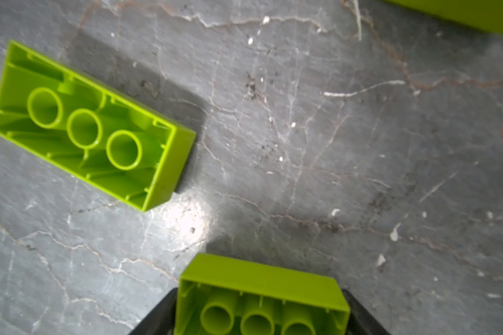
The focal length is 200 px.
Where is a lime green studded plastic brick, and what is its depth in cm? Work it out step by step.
Pixel: (108, 129)
Opposite edges: (64, 169), (107, 86)
Apparent span = sqrt((107 - 64)^2 + (169 - 86)^2) = 93 px
Physical span ≈ 3.3 cm
Distance from the camera = focal length * physical span / apparent span = 200 * 3.3 / 93 = 7.1 cm
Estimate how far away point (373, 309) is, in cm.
9.7
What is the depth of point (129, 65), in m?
0.090
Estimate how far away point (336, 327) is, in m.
0.076
